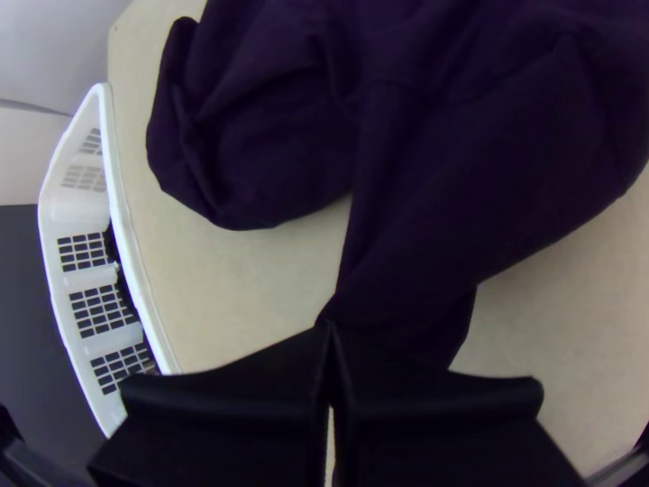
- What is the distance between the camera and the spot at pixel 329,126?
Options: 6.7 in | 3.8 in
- 6.7 in
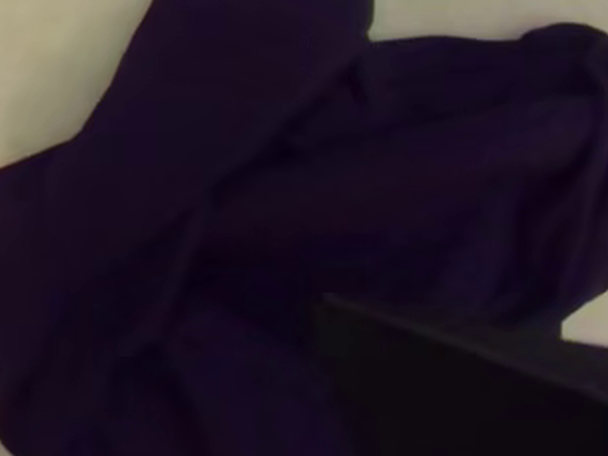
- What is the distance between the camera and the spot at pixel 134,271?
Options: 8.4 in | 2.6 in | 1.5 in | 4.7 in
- 8.4 in
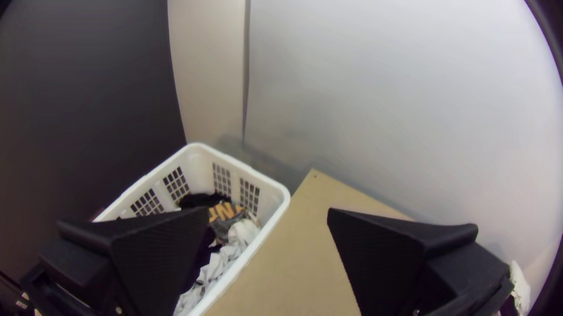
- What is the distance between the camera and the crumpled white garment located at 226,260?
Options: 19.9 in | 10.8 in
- 19.9 in
